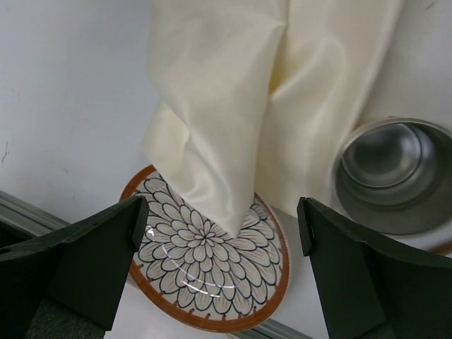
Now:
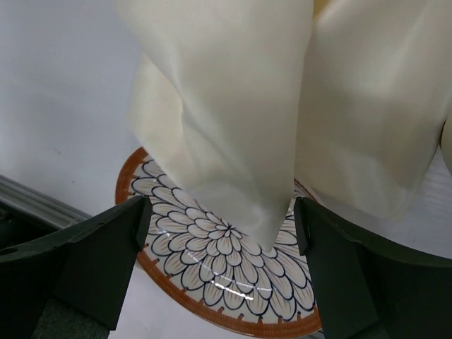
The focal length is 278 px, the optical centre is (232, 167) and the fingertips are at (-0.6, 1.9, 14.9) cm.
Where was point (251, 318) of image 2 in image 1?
[216, 316]
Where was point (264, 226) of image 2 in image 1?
[234, 218]
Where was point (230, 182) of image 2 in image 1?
[214, 190]
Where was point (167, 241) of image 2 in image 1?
[152, 249]
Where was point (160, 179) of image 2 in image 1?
[155, 195]
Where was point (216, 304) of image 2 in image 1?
[188, 306]
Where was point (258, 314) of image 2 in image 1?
[222, 313]
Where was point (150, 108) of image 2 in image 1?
[161, 138]
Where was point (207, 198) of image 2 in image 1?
[194, 201]
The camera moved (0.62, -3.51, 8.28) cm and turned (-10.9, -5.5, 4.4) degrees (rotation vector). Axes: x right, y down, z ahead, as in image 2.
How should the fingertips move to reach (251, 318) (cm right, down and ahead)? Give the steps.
In image 1: (216, 316)
Lens distortion: small
Without the rotation = (216, 316) rotated by (10.9, 5.5, -4.4) degrees = (252, 253)
Disparity in y = 253 − 318 = -65 px
Pixels from centre = 253 − 167 = 86 px
Depth = (focal length × move down − pixels from centre × move ahead) ÷ disparity = (278 × (-3.51) − 86 × 8.28) ÷ (-65) = (-975.78 − 712.08) ÷ (-65) = -1687.86 ÷ (-65) = 26.0 cm
Right of the camera = (x − centre x) × depth ÷ focal length = (251 − 232) × 26.0 ÷ 278 = 1.8 cm
Down from the camera = (y − centre y) × depth ÷ focal length = (318 − 167) × 26.0 ÷ 278 = 14.1 cm
From the fingertips = (right, down, depth) − fingertips = (1.8, 14.1, 26.0) − (-0.6, 1.9, 14.9) = (2.4, 12.2, 11.1) cm
Would the fingertips close on that exact spot? no
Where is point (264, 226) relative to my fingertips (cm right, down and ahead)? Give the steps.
In image 1: (234, 218)
Lens distortion: small
Without the rotation = (234, 218) rotated by (10.9, 5.5, -4.4) degrees = (262, 163)
Disparity in y = 163 − 226 = -63 px
Pixels from centre = 163 − 167 = -4 px
Depth = (focal length × move down − pixels from centre × move ahead) ÷ disparity = (278 × (-3.51) − (-4) × 8.28) ÷ (-63) = (-975.78 − (-33.12)) ÷ (-63) = -942.66 ÷ (-63) = 15.0 cm
Right of the camera = (x − centre x) × depth ÷ focal length = (264 − 232) × 15.0 ÷ 278 = 1.7 cm
Down from the camera = (y − centre y) × depth ÷ focal length = (226 − 167) × 15.0 ÷ 278 = 3.2 cm
From the fingertips = (right, down, depth) − fingertips = (1.7, 3.2, 15.0) − (-0.6, 1.9, 14.9) = (2.3, 1.3, 0.1) cm
Would the fingertips close on that exact spot? maybe
